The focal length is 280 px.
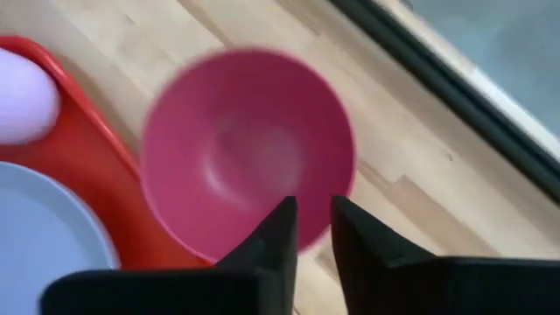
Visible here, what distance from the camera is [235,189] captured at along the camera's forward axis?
0.830ft

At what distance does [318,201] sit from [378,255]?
153 mm

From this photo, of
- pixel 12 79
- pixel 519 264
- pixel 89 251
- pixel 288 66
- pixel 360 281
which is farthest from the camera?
pixel 89 251

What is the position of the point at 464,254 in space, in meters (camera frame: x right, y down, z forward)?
(0.160, 0.085, 0.250)

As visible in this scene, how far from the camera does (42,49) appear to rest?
26.3cm

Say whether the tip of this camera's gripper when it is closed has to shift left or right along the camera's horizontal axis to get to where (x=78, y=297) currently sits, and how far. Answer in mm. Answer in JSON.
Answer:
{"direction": "left", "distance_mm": 36}

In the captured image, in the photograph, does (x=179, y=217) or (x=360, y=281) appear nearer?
(x=360, y=281)

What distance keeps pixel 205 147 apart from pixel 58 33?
0.20m

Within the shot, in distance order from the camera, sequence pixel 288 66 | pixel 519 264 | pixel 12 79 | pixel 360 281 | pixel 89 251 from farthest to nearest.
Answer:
pixel 89 251 → pixel 12 79 → pixel 288 66 → pixel 360 281 → pixel 519 264

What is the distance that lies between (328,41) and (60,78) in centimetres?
25.2

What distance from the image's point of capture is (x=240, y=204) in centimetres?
25.0

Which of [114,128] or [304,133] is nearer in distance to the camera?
[304,133]

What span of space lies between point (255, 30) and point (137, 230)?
22.3 cm

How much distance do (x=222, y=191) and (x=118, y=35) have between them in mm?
190

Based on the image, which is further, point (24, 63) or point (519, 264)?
point (24, 63)

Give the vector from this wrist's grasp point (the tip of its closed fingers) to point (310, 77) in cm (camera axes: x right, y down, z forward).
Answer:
(0.7, -7.6, 9.0)

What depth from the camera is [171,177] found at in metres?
0.21

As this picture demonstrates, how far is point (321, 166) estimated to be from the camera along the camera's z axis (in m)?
0.22

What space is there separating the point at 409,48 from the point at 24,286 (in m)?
0.42

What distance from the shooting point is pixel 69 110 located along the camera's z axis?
0.28 meters

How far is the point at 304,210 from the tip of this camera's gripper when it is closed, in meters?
0.11

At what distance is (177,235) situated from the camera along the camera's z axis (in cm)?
19.2

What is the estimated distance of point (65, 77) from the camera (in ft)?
0.85

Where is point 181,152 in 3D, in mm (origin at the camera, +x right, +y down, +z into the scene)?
(-82, -5, 224)

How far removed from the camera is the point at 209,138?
0.24 m

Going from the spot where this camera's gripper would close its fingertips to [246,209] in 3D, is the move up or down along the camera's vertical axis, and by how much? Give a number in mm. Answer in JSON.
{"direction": "down", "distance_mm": 26}

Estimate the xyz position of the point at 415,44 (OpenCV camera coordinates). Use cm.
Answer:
(11.3, -9.9, 24.3)
